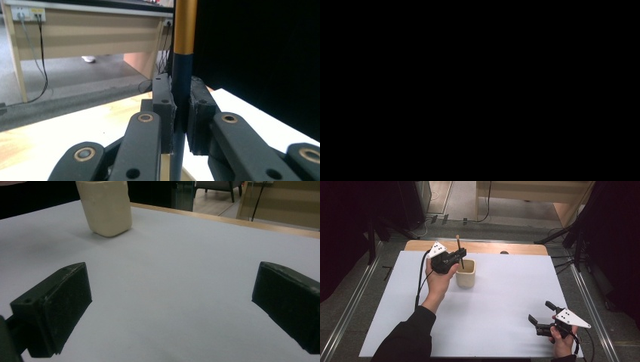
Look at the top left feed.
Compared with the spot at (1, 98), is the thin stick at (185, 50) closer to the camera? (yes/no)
Yes.
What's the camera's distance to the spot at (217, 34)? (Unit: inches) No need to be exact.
Depth: 39in.
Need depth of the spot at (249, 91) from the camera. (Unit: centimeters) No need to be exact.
It's about 92cm away.
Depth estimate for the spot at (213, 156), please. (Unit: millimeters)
Around 79mm.
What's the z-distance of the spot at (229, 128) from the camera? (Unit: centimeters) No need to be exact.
The spot at (229, 128) sits about 7cm away.
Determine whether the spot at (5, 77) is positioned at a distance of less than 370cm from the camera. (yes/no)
Yes.
